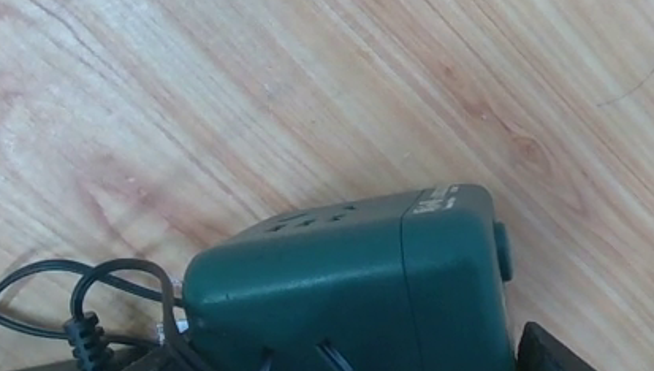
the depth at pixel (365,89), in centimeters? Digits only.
17.1
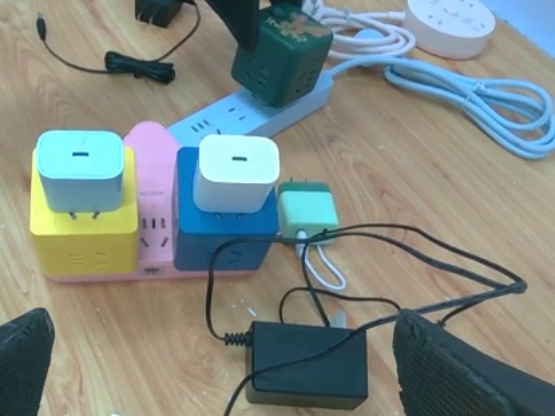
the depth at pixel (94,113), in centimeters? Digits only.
49.9
